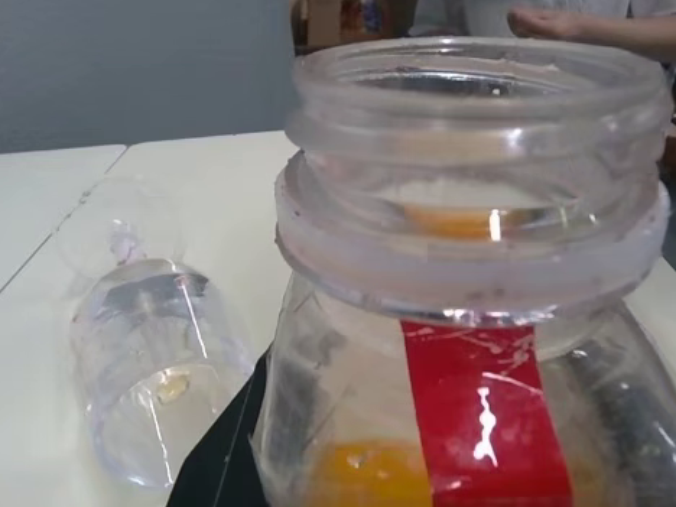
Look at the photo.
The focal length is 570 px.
Input: Seen from the camera, which is farther off, pixel column 224, row 474 or pixel column 168, row 418?
Output: Pixel column 168, row 418.
Input: Tell me by how much pixel column 39, row 318 is farther from the camera than pixel column 166, row 418. Report lengths in cm.
Output: About 9.3 cm.
Input: depth from camera for pixel column 110, row 474
Report lengths in cm.
Output: About 23.3 cm.
Input: How far from pixel column 168, row 418 is pixel column 224, row 474? Report lengths in cm.
Output: About 20.0 cm.
Input: Okay, pixel column 156, row 397 versus pixel column 31, row 292: which one's closer to the camera?
Output: Pixel column 156, row 397.
Input: How far does pixel column 39, row 318 sit from pixel column 31, row 292? Report lengths in cm.
Output: About 3.5 cm.
Input: How far from pixel column 156, row 397 is pixel column 166, row 418? Report lengths in cm.
Output: About 1.0 cm.
